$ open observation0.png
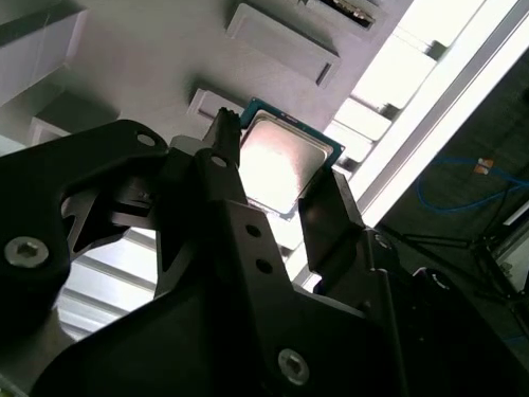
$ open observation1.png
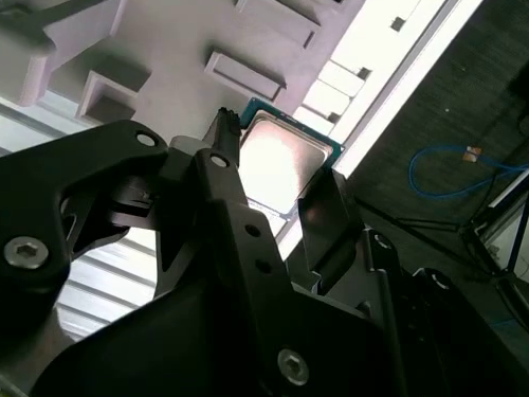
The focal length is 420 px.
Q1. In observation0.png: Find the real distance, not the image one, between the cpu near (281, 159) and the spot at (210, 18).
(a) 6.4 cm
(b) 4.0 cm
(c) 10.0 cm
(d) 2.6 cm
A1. (c)

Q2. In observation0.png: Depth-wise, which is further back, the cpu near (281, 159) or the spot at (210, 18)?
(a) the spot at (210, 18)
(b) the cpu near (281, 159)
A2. (a)

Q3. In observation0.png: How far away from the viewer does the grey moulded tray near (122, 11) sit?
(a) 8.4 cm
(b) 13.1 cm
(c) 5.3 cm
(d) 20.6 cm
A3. (d)

